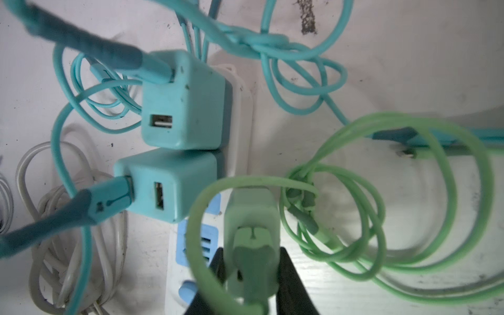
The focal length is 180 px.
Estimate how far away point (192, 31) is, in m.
0.155
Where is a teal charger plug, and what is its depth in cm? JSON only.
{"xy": [186, 106], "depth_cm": 7.7}
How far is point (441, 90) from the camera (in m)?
0.107
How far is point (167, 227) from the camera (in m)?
0.171
